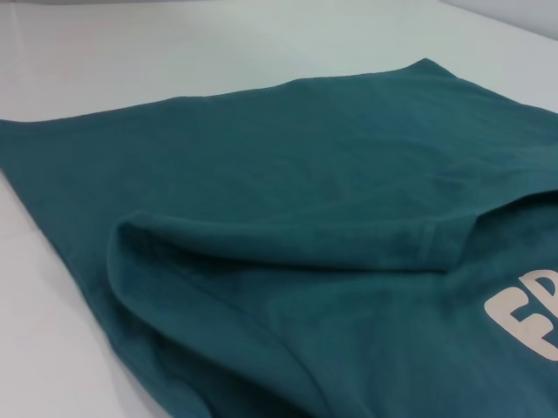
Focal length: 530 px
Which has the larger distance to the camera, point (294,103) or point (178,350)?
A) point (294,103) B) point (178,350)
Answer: A) point (294,103)
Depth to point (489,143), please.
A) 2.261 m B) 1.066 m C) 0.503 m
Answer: C) 0.503 m
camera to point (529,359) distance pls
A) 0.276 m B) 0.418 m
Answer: A) 0.276 m
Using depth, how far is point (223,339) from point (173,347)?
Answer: 0.025 m.
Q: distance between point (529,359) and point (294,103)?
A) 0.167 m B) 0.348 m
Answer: B) 0.348 m
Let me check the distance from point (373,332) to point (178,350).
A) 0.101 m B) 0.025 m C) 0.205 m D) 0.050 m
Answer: A) 0.101 m
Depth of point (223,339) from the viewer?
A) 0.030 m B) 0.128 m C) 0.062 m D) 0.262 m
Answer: D) 0.262 m
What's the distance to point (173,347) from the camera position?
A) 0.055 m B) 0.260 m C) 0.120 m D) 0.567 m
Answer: B) 0.260 m
